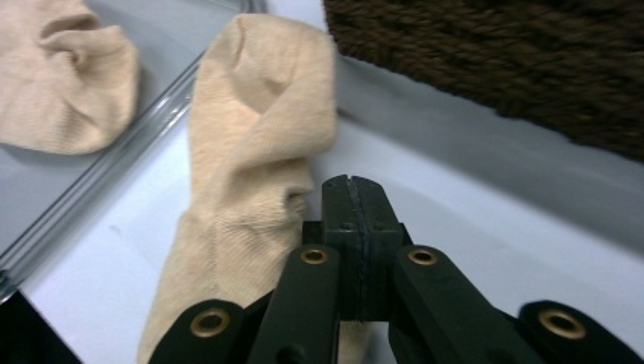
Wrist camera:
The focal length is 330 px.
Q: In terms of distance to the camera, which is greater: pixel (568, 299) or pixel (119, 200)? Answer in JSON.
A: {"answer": "pixel (119, 200)"}
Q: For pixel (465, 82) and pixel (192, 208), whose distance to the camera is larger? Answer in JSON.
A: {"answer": "pixel (465, 82)"}
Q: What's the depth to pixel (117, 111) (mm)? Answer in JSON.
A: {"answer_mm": 145}
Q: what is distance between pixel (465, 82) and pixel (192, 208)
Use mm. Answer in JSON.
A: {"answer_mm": 110}
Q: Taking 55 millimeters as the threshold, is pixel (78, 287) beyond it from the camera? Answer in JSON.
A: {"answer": true}
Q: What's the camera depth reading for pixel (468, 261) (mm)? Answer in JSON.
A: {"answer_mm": 109}
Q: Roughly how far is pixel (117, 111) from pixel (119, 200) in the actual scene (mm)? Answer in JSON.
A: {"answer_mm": 41}
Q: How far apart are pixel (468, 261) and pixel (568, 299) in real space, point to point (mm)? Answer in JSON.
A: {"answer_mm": 30}
